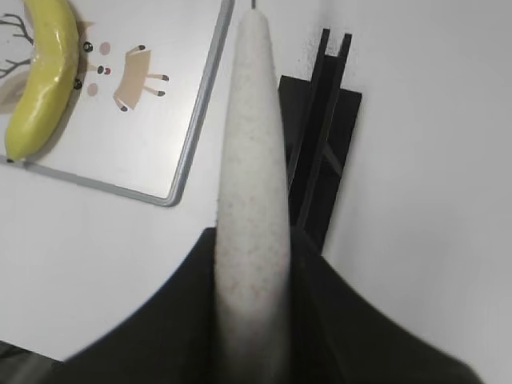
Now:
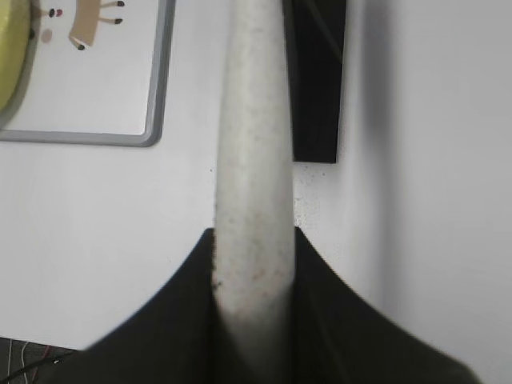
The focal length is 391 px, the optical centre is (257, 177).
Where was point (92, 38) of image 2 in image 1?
[135, 103]
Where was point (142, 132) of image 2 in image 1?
[165, 195]
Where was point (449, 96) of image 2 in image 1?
[416, 222]
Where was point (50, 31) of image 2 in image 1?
[96, 86]
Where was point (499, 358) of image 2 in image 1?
out of view
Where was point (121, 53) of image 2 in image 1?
[158, 122]
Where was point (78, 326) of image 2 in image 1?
hidden
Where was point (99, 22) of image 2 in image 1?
[143, 90]
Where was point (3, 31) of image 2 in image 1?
[56, 84]
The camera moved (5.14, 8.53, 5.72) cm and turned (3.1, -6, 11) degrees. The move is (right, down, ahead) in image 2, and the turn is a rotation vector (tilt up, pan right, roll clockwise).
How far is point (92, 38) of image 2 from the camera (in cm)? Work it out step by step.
In image 1: (135, 103)
Lens distortion: small
With the camera's turn undone = (135, 103) rotated by (-3.1, 6, -11) degrees = (170, 146)
Shift in y = 146 - 38 = 108 px
Pixels from centre = 146 - 177 = -31 px
Depth = (focal length * move down - pixels from centre * move ahead) / shift = (391 * 8.53 - (-31) * 5.72) / 108 = (3335.23 - (-177.32)) / 108 = 3512.55 / 108 = 32.5 cm
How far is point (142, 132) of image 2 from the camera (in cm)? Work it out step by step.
In image 1: (165, 195)
Lens distortion: small
With the camera's turn undone = (165, 195) rotated by (-3.1, 6, -11) degrees = (214, 229)
Shift in y = 229 - 132 = 97 px
Pixels from centre = 229 - 177 = 52 px
Depth = (focal length * move down - pixels from centre * move ahead) / shift = (391 * 8.53 - 52 * 5.72) / 97 = (3335.23 - 297.44) / 97 = 3037.79 / 97 = 31.3 cm
